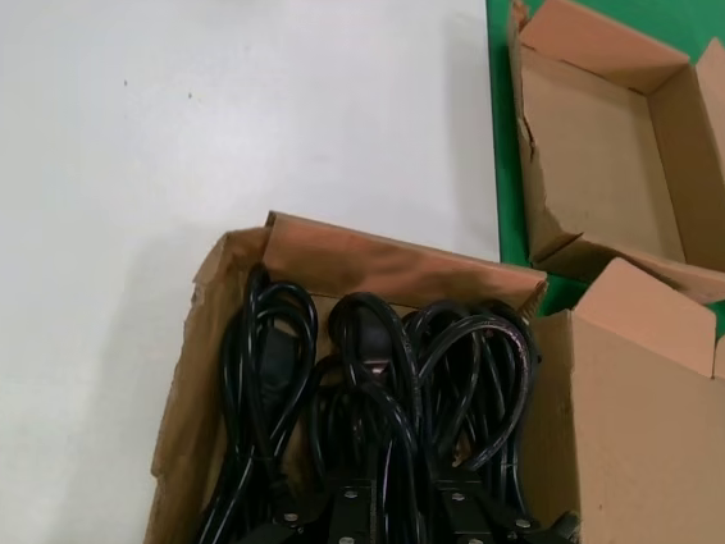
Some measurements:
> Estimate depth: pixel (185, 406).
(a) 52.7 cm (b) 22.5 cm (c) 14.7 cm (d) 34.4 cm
b
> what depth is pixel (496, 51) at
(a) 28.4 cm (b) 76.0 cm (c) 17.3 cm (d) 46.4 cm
d
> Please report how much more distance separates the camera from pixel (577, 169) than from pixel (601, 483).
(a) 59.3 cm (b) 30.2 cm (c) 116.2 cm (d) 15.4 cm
d
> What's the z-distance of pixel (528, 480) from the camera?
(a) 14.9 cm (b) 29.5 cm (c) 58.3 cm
b
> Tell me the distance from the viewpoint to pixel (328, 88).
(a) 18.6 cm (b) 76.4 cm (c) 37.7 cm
c
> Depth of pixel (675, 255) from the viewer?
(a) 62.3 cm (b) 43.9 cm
b
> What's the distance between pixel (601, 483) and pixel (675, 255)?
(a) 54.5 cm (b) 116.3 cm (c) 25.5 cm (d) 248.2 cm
c
